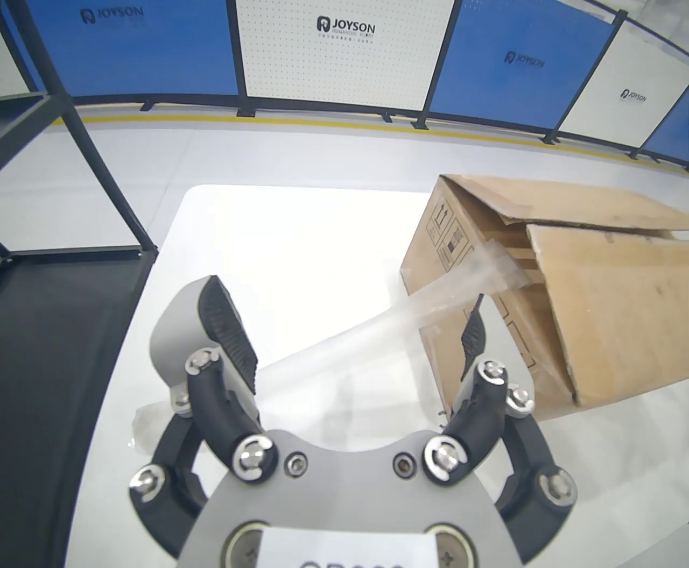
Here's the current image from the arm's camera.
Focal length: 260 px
The range from the camera to point [253, 184] is 1.53 m.
The distance from the camera to point [503, 285] comes out to 0.19 m.
Along the camera's viewing axis, point [414, 111] is 2.20 m out.
The distance from the camera to point [227, 382] is 0.08 m.
